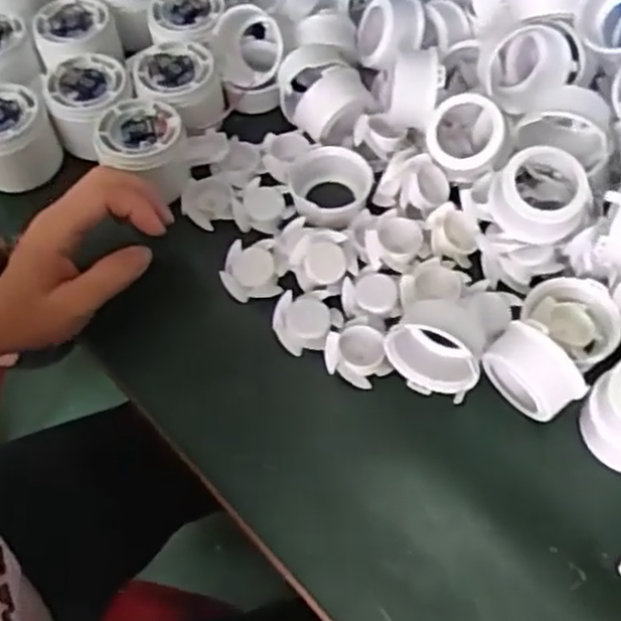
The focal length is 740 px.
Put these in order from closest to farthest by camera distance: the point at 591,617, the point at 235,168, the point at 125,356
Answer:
the point at 591,617
the point at 125,356
the point at 235,168

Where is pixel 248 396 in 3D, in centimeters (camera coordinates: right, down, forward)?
(-3.6, 5.0, 43.3)

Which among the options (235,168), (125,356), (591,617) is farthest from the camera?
(235,168)

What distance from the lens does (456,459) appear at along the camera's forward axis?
41.7 cm

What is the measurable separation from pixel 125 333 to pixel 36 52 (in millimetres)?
220

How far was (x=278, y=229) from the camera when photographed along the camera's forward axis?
1.575 ft

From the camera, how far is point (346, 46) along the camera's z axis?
51.8cm

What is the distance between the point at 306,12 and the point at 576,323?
0.282m

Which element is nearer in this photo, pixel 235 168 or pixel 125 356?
pixel 125 356

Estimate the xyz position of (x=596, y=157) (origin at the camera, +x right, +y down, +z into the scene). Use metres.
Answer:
(0.175, -0.094, 0.456)

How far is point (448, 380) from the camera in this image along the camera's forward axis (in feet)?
1.410

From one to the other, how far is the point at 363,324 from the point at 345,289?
27 millimetres

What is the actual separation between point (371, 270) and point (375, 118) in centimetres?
11.5

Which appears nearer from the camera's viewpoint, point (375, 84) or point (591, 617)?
point (591, 617)

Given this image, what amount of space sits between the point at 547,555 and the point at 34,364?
872 millimetres

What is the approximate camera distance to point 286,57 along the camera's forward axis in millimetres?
500

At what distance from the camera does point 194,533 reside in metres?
1.097

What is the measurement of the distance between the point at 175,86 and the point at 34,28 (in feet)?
0.390

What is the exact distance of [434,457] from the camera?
418mm

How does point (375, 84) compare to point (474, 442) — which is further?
point (375, 84)

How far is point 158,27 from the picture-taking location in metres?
0.516

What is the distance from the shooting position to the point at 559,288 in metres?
0.437

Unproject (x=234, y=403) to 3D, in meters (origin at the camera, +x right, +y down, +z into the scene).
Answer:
(-0.044, 0.054, 0.430)
